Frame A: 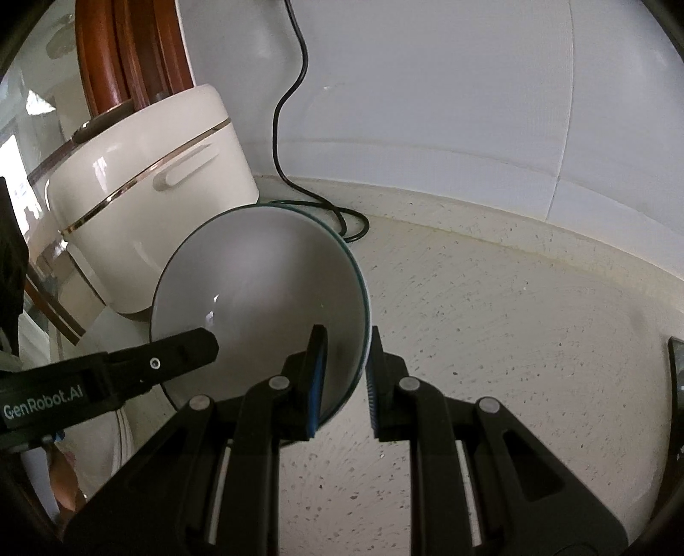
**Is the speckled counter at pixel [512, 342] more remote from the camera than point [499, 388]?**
yes

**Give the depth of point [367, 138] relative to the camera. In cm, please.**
28.5 cm or so.

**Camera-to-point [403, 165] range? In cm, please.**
Depth: 28.8 cm.

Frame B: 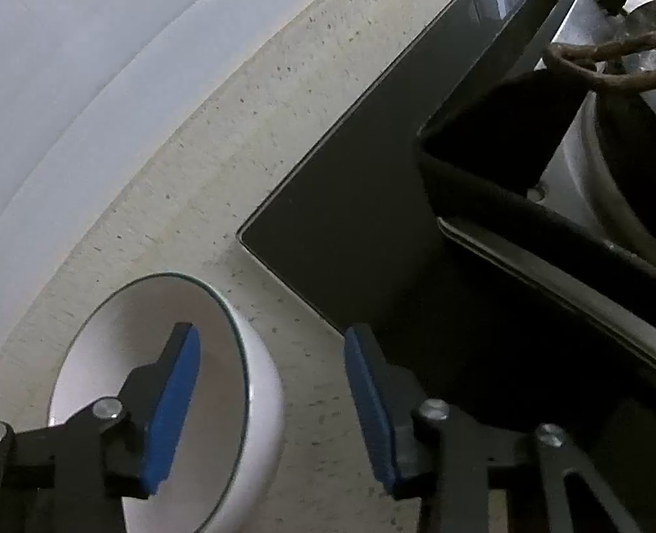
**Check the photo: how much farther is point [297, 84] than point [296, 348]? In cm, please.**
Around 7.8 cm deeper.

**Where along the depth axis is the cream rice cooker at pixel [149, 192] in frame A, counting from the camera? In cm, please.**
Roughly 18.2 cm from the viewpoint.

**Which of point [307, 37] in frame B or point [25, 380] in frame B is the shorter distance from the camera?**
Looks like point [25, 380] in frame B.

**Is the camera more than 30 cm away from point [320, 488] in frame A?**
no

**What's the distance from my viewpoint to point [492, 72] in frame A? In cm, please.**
Roughly 16.5 cm.

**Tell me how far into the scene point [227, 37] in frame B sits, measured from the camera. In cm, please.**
The camera is 25.3 cm from point [227, 37] in frame B.

